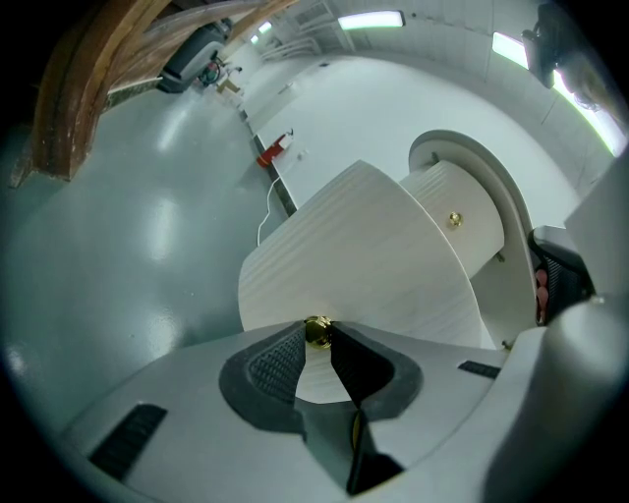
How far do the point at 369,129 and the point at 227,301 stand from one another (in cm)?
144.0

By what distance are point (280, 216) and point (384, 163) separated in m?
0.818

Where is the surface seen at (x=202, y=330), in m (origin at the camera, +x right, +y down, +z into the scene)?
(-0.286, 0.202, 0.293)

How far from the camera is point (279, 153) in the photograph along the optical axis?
1.366 m

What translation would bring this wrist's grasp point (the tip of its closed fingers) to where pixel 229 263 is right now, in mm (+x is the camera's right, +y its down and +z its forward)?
(-316, -7, 370)

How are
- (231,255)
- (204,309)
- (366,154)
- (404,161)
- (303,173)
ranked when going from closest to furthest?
1. (204,309)
2. (231,255)
3. (404,161)
4. (366,154)
5. (303,173)

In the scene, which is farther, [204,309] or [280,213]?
[280,213]

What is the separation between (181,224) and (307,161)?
112.2 centimetres

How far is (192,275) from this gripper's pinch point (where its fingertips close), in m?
0.434

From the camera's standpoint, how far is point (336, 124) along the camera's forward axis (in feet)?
3.656

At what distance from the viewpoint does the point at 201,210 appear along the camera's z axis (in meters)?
0.491

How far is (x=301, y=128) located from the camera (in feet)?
4.322

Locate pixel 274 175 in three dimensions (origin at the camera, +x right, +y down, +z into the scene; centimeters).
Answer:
(-41.0, -73.9, 133.3)

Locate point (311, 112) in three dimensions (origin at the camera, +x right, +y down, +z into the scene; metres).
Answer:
(-0.063, -1.553, 1.307)

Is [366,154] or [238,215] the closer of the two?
[238,215]

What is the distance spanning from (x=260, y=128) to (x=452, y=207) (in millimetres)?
2537

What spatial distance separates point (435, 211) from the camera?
0.238 m

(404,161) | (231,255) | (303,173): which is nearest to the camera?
(231,255)

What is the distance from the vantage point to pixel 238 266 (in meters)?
0.503

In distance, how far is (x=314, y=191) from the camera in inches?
43.48

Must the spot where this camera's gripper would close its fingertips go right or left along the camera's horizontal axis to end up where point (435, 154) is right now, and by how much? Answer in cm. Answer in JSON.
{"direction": "right", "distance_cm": 32.4}

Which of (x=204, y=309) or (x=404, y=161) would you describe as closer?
(x=204, y=309)

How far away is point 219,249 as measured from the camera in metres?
0.478

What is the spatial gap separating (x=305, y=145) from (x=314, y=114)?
0.489 m

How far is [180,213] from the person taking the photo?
1.318ft

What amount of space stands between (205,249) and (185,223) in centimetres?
11.9

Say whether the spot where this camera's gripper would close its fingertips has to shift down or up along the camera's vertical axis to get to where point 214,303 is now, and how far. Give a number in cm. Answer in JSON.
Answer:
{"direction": "down", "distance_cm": 9.6}
